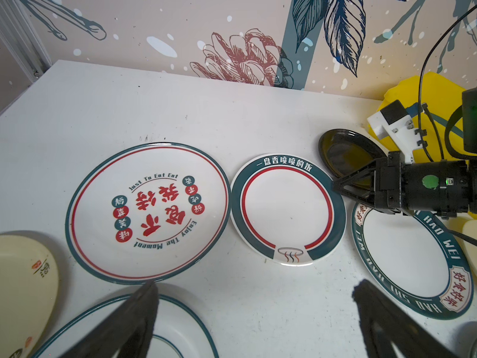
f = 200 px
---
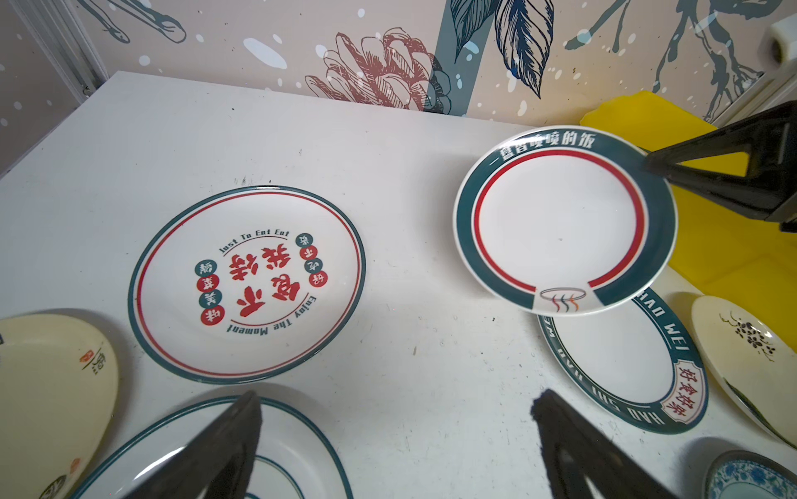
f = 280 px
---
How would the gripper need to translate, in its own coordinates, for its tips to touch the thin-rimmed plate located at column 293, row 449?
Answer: Left: 7.2 cm, then down: 12.4 cm, then forward: 5.6 cm.
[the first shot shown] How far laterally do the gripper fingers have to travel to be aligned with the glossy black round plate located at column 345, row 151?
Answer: Right: 19.4 cm.
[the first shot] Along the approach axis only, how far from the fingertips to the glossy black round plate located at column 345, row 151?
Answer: 33.2 cm.
